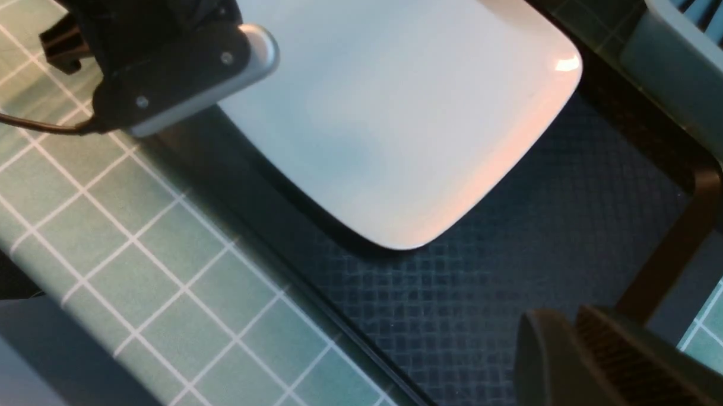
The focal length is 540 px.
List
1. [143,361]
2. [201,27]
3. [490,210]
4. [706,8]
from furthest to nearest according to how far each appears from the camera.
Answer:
[706,8], [490,210], [143,361], [201,27]

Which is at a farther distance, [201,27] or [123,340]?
[123,340]

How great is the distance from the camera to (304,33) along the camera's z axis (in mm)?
411

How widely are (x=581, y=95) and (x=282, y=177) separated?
0.254 m

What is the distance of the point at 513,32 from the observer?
431mm

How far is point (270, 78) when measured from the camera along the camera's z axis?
1.300ft

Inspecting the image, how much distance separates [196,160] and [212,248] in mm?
64

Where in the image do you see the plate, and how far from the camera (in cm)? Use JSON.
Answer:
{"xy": [396, 105], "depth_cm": 40.4}

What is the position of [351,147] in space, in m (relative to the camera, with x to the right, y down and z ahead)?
(-0.008, -0.040, 0.390)

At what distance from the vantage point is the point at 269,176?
38.2 cm

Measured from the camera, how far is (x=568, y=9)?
46.9 centimetres

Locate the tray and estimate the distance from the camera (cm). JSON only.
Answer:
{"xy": [515, 235], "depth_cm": 39.6}

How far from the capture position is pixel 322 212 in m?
0.378

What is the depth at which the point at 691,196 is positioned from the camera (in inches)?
16.87

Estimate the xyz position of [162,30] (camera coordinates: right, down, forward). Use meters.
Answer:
(-0.092, -0.080, 0.253)

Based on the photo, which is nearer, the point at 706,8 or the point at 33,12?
the point at 33,12

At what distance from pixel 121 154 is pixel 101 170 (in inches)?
0.67

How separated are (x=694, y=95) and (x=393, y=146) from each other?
0.763ft

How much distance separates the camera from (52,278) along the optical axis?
34.3 centimetres
